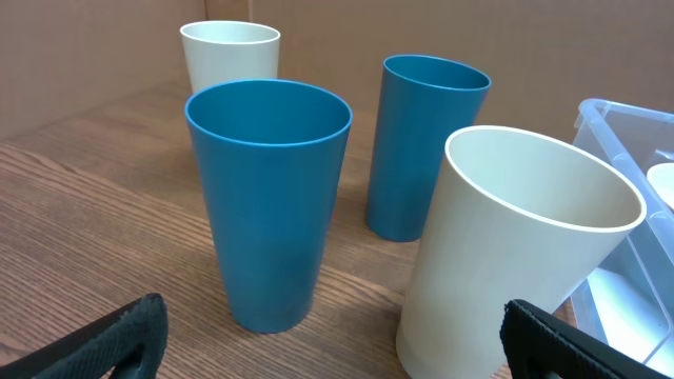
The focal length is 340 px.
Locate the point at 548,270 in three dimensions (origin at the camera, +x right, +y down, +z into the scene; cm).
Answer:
(8.9, 3.4, 14.4)

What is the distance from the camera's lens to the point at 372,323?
27.4cm

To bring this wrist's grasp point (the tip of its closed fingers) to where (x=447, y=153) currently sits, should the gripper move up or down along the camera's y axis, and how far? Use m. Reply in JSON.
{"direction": "up", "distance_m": 0.052}

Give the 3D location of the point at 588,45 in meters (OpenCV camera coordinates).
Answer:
(0.336, -0.196, 0.456)

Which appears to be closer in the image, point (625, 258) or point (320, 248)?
point (320, 248)

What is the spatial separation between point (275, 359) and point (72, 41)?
0.51 metres

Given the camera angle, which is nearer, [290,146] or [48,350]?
[48,350]

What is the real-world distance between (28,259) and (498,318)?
14.23 inches

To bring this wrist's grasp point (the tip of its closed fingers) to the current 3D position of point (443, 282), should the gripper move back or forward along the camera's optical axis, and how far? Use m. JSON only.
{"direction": "forward", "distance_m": 0.084}

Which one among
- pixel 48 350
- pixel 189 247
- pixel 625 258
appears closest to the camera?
pixel 48 350

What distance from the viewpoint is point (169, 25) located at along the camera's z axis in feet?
1.94

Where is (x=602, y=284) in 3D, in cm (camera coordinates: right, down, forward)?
(26.1, 9.3, 33.4)

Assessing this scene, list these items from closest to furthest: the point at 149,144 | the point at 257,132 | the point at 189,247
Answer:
the point at 257,132 → the point at 189,247 → the point at 149,144

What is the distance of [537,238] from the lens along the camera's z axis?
5.40 inches

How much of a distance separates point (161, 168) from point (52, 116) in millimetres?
209

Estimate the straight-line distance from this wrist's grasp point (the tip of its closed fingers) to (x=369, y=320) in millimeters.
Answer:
196

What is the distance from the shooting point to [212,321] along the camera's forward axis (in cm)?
26.0

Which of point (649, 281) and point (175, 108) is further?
point (175, 108)

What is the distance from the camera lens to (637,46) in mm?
438

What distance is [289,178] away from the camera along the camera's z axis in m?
0.17

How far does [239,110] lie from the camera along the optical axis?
22.4 centimetres

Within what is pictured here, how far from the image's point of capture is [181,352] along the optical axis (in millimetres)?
238

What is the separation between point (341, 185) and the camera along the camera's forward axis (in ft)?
1.40

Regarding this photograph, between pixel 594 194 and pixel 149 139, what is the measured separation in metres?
0.49

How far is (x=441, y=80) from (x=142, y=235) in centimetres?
31.8

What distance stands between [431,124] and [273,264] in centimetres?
16.4

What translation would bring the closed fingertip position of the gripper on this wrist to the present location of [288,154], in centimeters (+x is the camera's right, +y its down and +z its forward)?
(-2.2, -5.1, 6.3)
